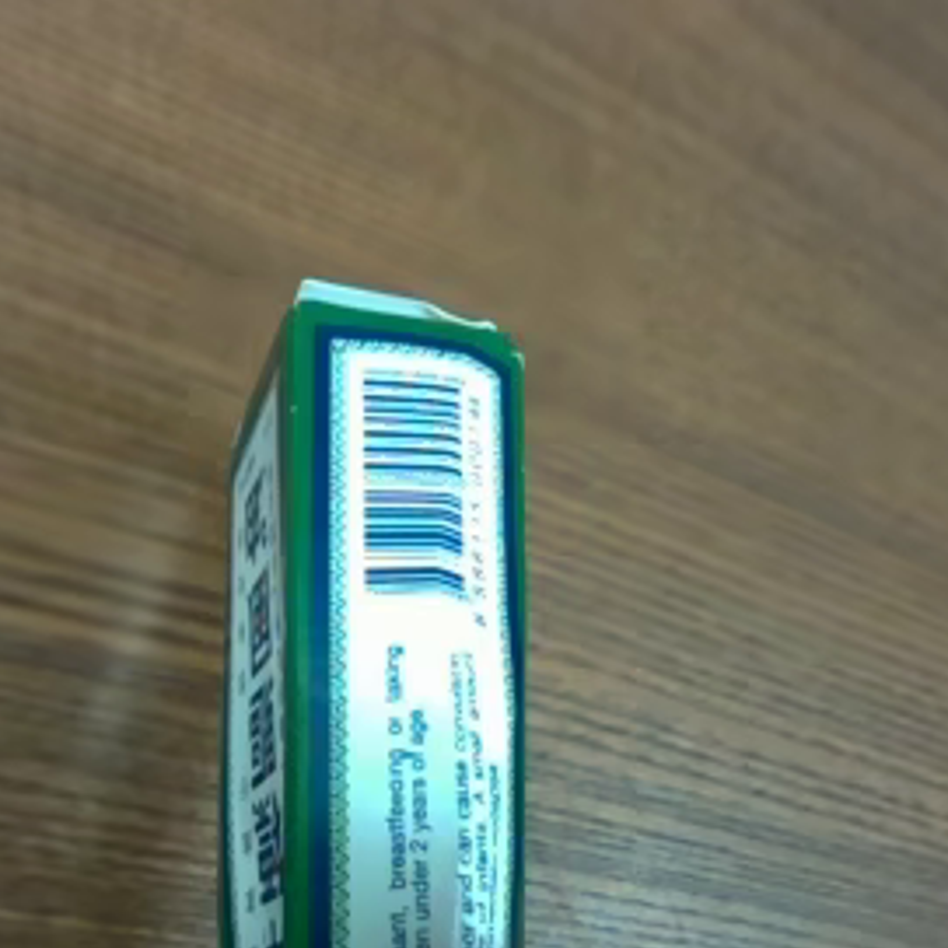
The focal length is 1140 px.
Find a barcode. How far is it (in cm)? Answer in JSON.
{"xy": [407, 400], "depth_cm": 8.9}
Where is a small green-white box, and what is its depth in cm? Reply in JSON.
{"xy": [369, 771], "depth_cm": 8.3}
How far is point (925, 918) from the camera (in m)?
0.203
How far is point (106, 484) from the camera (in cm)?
13.9
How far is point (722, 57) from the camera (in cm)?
20.5
